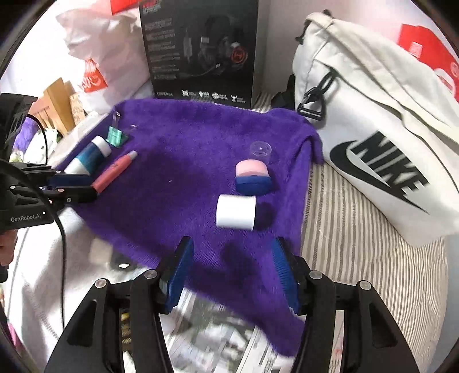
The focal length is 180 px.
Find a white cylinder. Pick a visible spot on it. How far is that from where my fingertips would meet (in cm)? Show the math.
Where the fingertips would meet: at (234, 243), depth ≈ 12.9 cm
White cylinder: at (235, 210), depth ≈ 14.4 cm
Ahead = object depth - fingertip depth = 14.4 - 12.9 = 1.5 cm
Right of the fingertips ≈ 0.0 cm
Down from the fingertips ≈ -2.4 cm
Distance = √(ahead² + right² + down²) = √(1.5² + 0.0² + (-2.4)²) = 2.8 cm
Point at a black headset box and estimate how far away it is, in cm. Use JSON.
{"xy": [206, 48], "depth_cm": 20.3}
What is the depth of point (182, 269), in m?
0.084
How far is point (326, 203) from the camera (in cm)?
18.3
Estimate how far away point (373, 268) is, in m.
0.137
